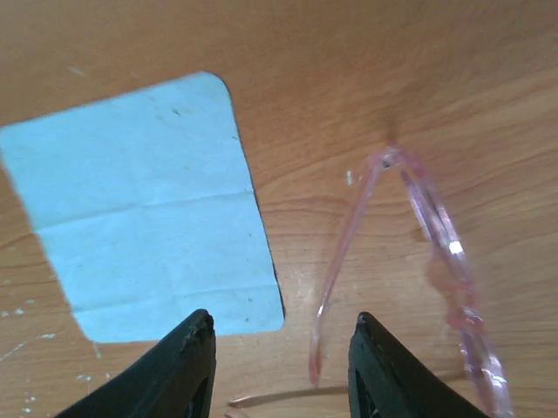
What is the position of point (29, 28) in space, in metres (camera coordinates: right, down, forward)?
(-0.118, -0.085, 0.159)

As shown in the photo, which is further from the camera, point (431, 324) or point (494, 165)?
point (431, 324)

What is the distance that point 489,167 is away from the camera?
0.146 meters

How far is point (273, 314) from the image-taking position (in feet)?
0.619

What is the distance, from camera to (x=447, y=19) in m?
0.131

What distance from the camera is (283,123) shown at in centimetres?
15.4

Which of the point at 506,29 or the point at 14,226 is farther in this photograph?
the point at 14,226

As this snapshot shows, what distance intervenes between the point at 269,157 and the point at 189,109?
0.143 feet

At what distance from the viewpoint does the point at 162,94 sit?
15.9 centimetres

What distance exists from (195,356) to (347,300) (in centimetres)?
11.3

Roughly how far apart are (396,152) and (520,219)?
0.063 m

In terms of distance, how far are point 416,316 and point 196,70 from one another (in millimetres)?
162

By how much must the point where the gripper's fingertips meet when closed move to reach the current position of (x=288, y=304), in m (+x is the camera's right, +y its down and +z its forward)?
(0.004, 0.020, 0.090)

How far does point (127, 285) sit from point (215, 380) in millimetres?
81

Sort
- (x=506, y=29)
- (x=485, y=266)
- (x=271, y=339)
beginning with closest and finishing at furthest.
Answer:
(x=506, y=29) → (x=485, y=266) → (x=271, y=339)

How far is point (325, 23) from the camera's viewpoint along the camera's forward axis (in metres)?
0.138

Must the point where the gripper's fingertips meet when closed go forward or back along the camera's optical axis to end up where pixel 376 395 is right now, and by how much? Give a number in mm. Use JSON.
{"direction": "back", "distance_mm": 22}

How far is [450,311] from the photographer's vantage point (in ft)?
0.561

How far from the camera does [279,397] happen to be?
20.9 centimetres

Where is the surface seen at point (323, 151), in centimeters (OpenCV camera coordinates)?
(2.1, -2.5, 15.6)

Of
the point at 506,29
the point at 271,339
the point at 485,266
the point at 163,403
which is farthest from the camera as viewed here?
the point at 271,339

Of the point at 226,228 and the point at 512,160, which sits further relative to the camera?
the point at 226,228

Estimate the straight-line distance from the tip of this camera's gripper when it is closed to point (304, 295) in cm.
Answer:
8.9

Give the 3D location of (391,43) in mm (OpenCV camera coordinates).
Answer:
(45, -67, 137)

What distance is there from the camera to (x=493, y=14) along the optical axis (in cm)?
12.8

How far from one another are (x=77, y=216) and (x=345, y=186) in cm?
14.8

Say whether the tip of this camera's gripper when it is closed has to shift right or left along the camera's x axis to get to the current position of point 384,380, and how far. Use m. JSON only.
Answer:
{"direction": "right", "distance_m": 0.020}
